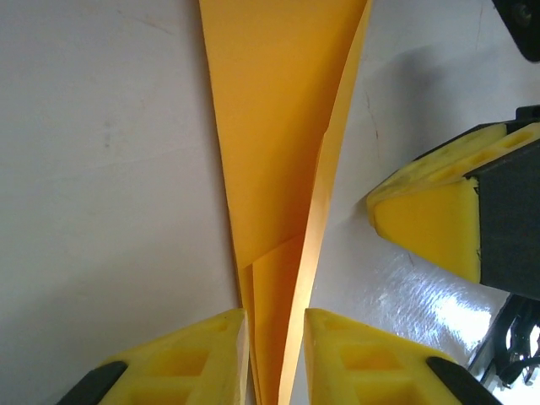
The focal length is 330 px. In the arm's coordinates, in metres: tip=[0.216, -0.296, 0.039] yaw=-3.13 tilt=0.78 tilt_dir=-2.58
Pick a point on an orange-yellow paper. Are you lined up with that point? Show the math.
Orange-yellow paper: at (283, 56)
Going straight down, the gripper lands at: (229, 301)
Offset right in the picture ≈ 0.023 m
Offset up in the picture ≈ 0.084 m
Picture right, in the arm's axes = (cos(yaw), sin(yaw)) = (cos(-3.13), sin(-3.13)) = (-1.000, -0.012)
Picture up, in the arm's axes = (-sin(yaw), cos(yaw)) = (0.012, -1.000)
Move = offset right × picture right + offset up × picture up = 0.023 × (-1.000, -0.012) + 0.084 × (0.012, -1.000) = (-0.022, -0.084) m
Target = tip + move = (0.216, -0.296) + (-0.022, -0.084) = (0.194, -0.380) m
Length of the move = √((-0.022)² + (-0.084)²) = 0.087 m
Lined up (within 0.02 m)? 0.087 ≥ 0.02, so no
